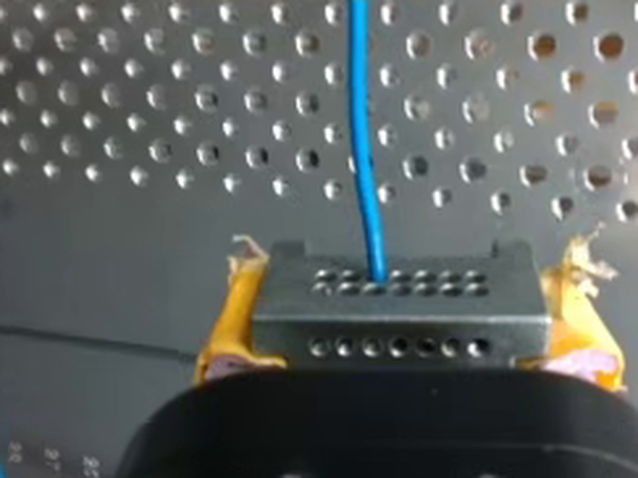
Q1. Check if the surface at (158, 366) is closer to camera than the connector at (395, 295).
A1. No.

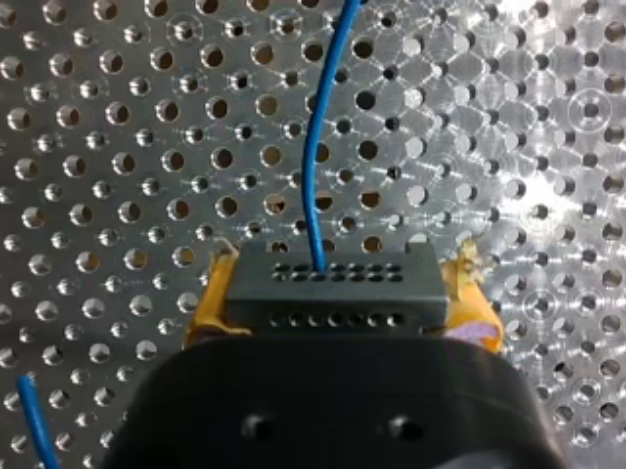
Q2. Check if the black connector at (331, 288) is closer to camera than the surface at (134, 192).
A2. Yes.

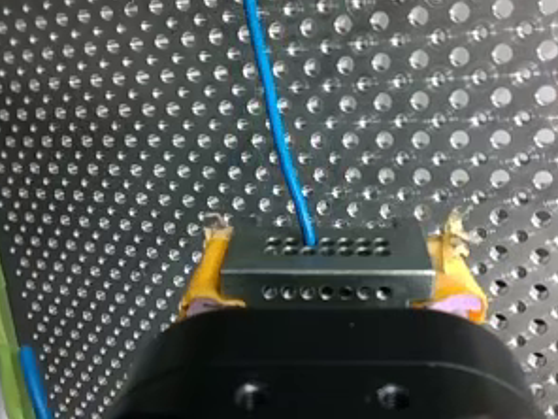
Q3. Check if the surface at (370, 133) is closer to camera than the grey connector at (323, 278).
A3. No.

